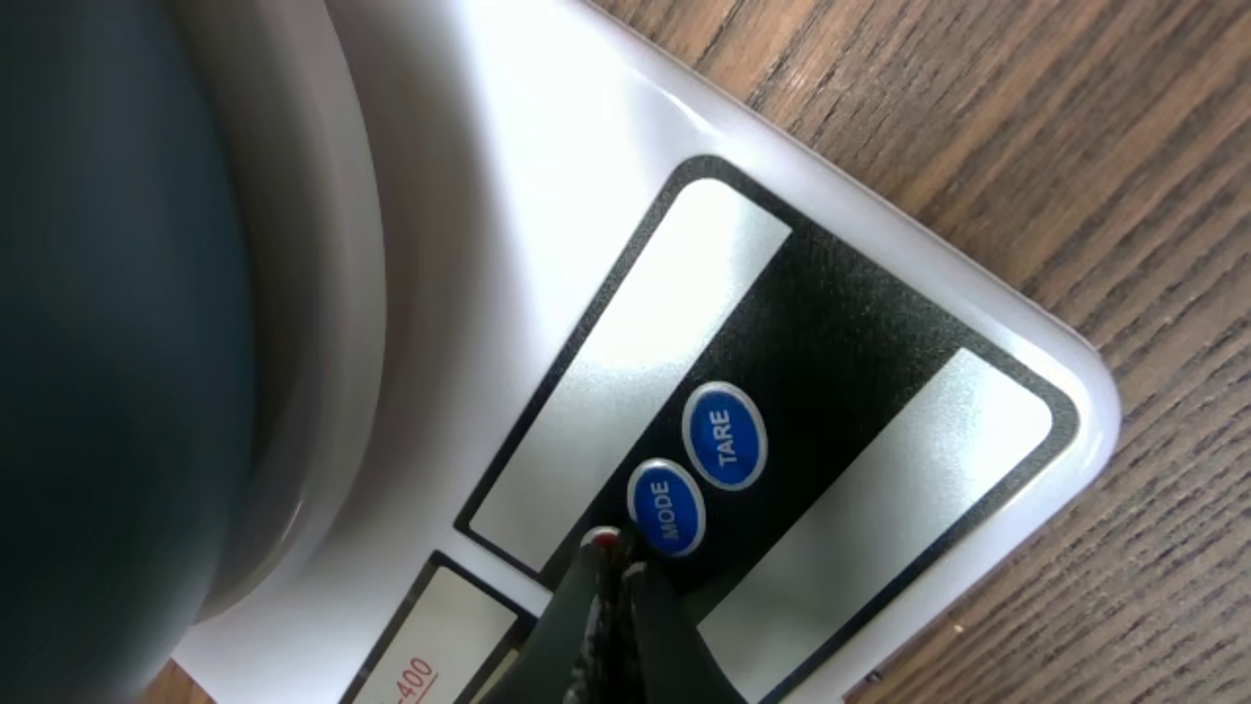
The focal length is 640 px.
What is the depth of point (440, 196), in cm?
8.7
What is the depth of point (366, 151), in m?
0.08
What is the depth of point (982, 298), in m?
0.07
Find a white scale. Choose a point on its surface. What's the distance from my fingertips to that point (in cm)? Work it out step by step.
Where the fingertips would meet: pixel (620, 578), depth ≈ 9.5 cm
White scale: pixel (575, 247), depth ≈ 8.3 cm
Ahead = object depth - fingertip depth = 8.3 - 9.5 = -1.2 cm
Right of the fingertips ≈ -0.6 cm
Down from the fingertips ≈ -4.7 cm
Straight-line distance = √(ahead² + right² + down²) = √((-1.2)² + (-0.6)² + (-4.7)²) = 4.9 cm
